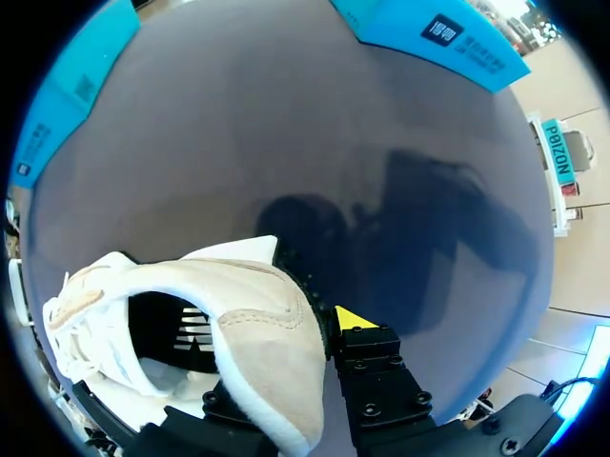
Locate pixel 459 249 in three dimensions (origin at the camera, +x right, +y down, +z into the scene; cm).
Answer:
(15.7, 1.8, 18.2)

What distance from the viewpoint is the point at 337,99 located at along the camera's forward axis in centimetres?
15.9

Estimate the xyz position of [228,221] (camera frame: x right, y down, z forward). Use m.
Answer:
(-0.068, -0.010, 0.141)

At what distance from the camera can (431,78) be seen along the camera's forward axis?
7.38 inches

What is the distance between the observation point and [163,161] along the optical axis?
0.423 ft

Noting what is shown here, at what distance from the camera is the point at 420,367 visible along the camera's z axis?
0.171 meters

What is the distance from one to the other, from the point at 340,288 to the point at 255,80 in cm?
20.7

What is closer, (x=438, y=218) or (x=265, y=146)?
(x=265, y=146)

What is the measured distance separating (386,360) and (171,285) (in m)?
0.094

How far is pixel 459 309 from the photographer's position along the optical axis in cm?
18.2

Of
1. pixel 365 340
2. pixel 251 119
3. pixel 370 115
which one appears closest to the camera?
pixel 365 340

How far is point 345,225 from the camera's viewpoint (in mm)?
158

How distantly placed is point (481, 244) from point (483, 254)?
15 millimetres

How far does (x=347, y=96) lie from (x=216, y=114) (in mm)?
124

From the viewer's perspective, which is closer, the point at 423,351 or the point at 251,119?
the point at 251,119

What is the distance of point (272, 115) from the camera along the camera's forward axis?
0.148m

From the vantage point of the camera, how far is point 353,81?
163mm

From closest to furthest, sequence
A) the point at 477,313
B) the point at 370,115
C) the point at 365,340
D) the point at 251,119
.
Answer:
the point at 365,340 < the point at 251,119 < the point at 370,115 < the point at 477,313

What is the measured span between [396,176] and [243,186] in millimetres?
132

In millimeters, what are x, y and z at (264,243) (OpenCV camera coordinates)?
(-34, 6, 123)

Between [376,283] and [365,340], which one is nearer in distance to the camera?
[365,340]

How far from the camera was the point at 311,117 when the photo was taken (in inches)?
6.07

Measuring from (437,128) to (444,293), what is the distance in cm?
18.9
